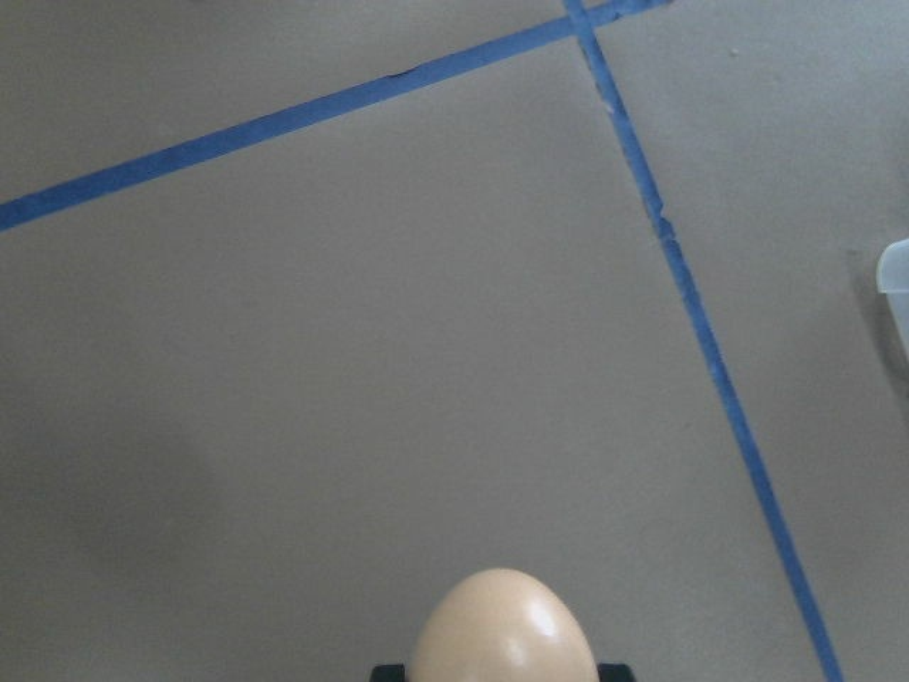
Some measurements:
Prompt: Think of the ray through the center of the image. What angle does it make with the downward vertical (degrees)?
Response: 15

